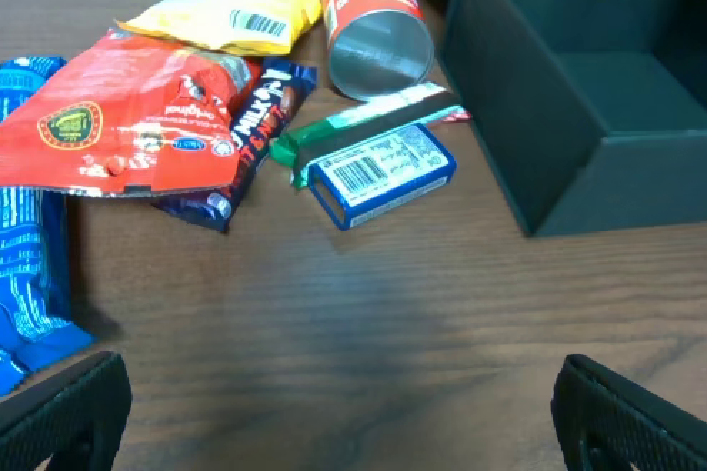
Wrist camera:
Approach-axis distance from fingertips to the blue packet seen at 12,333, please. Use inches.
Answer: 2.7in
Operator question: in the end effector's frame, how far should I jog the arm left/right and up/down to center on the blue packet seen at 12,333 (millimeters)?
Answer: 125mm to the left, 47mm down
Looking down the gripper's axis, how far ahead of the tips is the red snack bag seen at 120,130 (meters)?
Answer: 0.139m
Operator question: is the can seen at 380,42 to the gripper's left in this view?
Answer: nope
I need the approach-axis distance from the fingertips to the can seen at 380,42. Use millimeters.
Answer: 232mm
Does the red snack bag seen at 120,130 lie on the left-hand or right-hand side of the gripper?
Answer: left
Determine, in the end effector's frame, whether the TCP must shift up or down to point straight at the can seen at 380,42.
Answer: up
